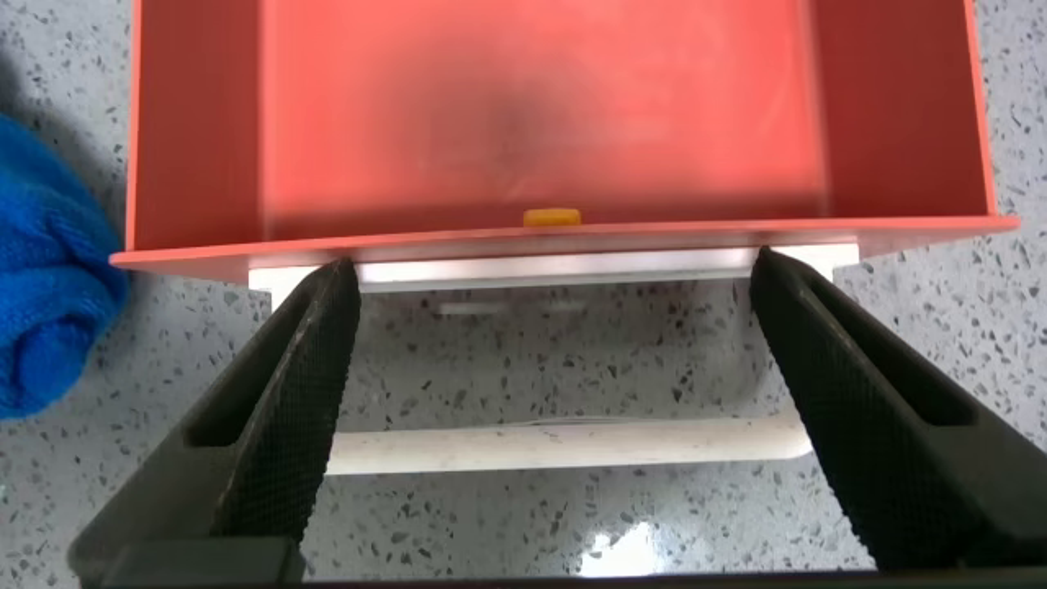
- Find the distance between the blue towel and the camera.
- Roughly 136 mm.
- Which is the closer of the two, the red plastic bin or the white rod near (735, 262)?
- The white rod.
